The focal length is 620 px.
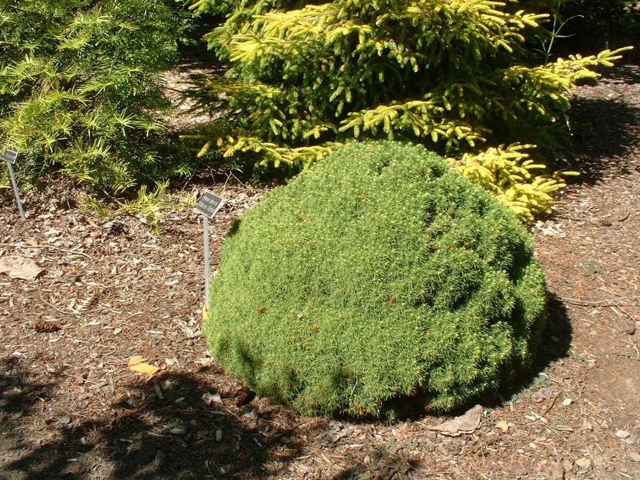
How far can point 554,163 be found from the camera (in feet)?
21.8

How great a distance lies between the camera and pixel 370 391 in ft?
10.7

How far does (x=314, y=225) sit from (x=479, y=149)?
293cm

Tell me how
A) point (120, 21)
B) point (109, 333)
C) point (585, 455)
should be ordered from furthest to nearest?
point (120, 21) > point (109, 333) > point (585, 455)

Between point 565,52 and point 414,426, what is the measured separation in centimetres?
870

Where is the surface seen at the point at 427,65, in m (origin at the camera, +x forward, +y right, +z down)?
(5.35, 0.93, -1.51)

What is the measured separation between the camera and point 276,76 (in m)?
6.11

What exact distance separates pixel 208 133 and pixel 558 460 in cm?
413

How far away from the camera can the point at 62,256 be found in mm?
5066

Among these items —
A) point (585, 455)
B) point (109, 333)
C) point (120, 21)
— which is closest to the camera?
point (585, 455)

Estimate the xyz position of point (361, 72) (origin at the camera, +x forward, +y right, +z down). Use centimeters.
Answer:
(551, 37, -149)

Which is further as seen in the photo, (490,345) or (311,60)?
(311,60)

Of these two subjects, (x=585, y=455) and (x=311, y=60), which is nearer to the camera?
(x=585, y=455)

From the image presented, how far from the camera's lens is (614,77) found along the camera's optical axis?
30.9 feet

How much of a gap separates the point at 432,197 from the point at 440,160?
0.41 m

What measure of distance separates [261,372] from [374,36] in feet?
10.2

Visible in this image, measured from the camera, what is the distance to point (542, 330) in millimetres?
3807

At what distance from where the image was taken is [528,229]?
561 cm

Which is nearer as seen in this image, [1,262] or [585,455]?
[585,455]

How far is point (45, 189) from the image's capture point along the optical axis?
570 centimetres

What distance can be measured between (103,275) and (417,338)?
108 inches

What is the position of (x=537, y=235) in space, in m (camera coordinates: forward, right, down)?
(5.54, 1.95, -0.04)

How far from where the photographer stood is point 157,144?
605 cm
